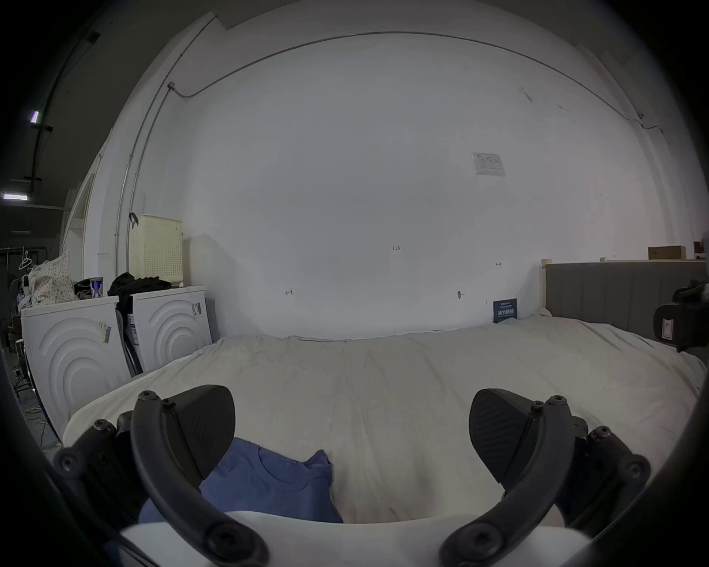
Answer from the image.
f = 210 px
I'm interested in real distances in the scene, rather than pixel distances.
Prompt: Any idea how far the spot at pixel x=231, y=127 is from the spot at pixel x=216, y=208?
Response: 73.2 centimeters.

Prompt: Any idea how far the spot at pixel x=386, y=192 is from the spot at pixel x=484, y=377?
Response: 102.4 centimeters.

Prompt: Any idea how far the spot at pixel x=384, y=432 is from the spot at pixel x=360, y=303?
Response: 82.7 centimeters.

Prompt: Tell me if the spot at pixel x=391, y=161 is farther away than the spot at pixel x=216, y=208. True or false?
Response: False.

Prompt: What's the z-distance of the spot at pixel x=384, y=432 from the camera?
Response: 35.9 centimeters.

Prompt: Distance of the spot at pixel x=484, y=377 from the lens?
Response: 49.6 centimeters.

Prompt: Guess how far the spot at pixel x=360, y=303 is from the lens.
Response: 116.2 centimeters.

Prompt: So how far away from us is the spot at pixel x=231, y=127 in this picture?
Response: 122.0 centimeters.

